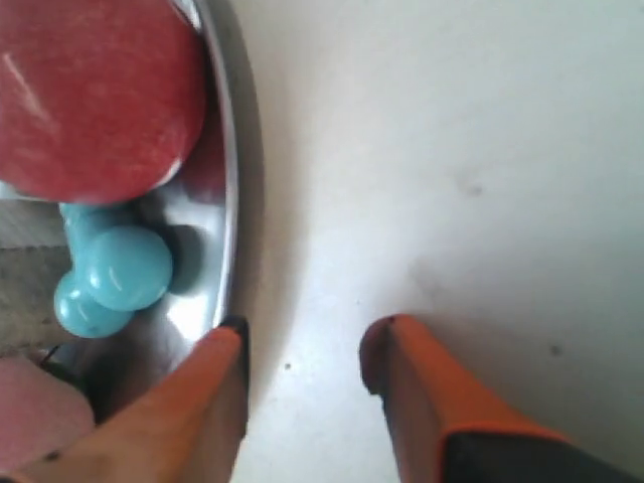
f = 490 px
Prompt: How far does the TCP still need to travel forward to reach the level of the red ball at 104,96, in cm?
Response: I'd say 4.0 cm.

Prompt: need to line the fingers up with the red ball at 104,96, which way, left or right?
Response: Left.

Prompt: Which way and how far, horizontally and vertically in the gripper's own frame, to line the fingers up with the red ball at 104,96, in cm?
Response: It's 5.8 cm to the left and 5.6 cm up.

